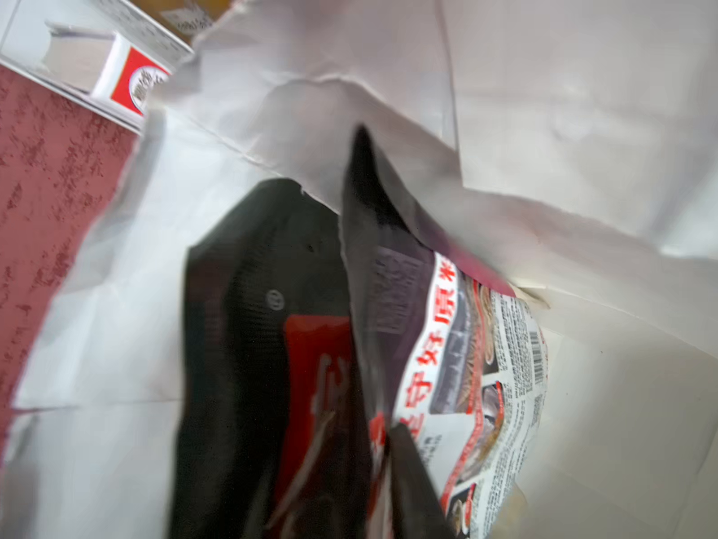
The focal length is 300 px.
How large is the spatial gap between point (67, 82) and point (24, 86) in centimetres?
19.2

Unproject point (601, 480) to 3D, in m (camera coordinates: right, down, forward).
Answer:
(0.190, 0.154, 0.226)

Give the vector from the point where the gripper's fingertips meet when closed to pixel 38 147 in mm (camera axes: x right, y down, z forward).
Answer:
(-325, -164, 223)

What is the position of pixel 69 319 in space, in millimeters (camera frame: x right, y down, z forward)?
(-62, 10, 68)

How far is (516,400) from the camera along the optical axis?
143 millimetres

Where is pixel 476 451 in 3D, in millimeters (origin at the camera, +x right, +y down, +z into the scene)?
(47, 67, 118)

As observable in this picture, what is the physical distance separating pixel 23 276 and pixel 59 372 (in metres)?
0.420

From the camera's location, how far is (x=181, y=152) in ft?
0.243

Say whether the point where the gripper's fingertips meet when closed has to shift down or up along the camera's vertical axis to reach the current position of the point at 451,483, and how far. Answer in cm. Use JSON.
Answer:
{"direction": "down", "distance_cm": 2.2}

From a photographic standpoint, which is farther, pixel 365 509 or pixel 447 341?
pixel 447 341

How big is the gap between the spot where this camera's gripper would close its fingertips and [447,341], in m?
0.037

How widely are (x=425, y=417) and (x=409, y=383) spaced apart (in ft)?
0.043

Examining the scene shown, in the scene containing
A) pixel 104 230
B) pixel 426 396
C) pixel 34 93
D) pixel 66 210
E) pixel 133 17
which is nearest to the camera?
pixel 104 230

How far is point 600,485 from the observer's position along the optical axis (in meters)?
0.227

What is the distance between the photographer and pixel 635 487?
0.703 ft

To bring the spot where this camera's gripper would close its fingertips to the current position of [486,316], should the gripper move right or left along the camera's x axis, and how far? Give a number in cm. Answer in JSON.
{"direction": "right", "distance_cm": 4.9}

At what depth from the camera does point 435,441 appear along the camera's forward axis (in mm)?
98

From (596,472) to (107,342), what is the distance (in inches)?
12.60

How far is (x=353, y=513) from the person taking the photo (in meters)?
0.072

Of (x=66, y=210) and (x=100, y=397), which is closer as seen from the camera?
(x=100, y=397)

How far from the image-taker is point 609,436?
9.02 inches

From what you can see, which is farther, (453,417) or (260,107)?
(453,417)

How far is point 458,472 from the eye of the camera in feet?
0.359

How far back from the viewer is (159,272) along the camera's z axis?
7.8 cm

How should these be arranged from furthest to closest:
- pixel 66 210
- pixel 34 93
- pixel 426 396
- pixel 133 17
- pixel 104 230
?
pixel 66 210, pixel 34 93, pixel 133 17, pixel 426 396, pixel 104 230

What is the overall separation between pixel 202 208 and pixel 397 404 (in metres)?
0.073

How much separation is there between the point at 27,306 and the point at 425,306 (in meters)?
0.486
